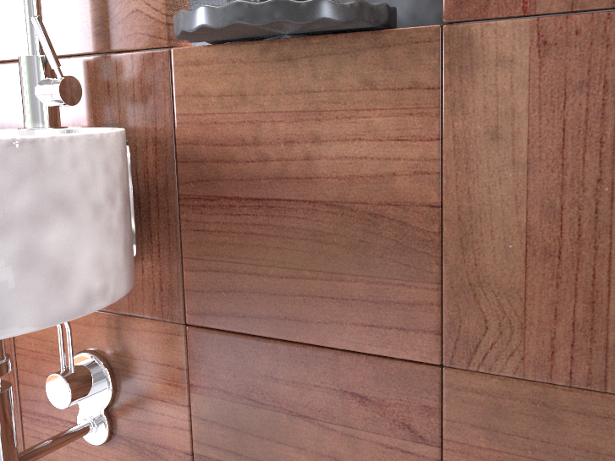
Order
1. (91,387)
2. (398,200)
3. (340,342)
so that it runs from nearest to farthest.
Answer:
1. (398,200)
2. (340,342)
3. (91,387)

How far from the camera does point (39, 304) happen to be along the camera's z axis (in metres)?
0.64

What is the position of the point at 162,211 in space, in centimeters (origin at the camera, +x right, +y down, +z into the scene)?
(-17, -2, 87)

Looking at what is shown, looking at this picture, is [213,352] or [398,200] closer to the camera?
[398,200]

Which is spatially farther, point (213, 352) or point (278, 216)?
point (213, 352)

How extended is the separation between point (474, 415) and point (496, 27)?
0.35 meters

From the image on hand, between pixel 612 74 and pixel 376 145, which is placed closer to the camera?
pixel 612 74

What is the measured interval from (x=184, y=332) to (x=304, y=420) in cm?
18

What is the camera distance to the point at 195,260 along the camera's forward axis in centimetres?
85

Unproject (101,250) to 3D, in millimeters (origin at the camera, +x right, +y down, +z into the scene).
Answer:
(-194, 19, 706)

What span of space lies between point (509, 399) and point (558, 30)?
0.33 metres

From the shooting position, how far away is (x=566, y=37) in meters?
0.61

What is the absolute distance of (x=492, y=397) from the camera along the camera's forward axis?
27.4 inches

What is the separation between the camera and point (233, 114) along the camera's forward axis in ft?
2.61

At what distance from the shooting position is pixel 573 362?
2.14ft

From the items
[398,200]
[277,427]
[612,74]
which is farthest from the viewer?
[277,427]

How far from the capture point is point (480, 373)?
700 millimetres

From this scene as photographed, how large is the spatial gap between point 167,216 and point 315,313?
216 mm

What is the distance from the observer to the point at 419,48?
2.23 ft

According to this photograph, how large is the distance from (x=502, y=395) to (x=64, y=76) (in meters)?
0.58

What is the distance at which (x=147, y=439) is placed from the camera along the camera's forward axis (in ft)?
3.09

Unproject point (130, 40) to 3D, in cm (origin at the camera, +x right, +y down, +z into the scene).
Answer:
(-20, -22, 85)

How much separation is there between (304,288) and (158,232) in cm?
20
